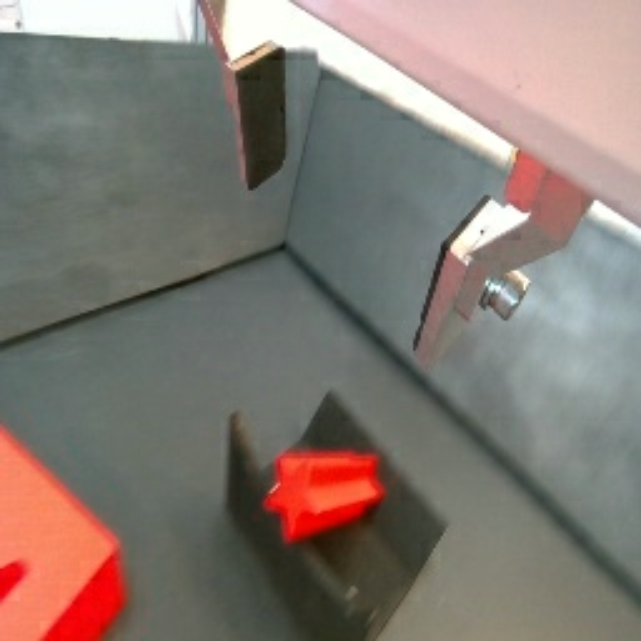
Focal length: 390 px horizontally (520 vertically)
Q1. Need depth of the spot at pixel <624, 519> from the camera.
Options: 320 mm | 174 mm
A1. 320 mm

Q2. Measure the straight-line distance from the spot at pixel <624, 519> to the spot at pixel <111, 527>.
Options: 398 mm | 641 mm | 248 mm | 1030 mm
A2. 398 mm

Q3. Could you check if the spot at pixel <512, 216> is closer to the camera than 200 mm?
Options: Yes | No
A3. Yes

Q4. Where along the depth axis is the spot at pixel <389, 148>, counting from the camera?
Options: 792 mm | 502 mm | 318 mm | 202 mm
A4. 502 mm

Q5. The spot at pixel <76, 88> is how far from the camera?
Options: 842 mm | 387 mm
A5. 387 mm

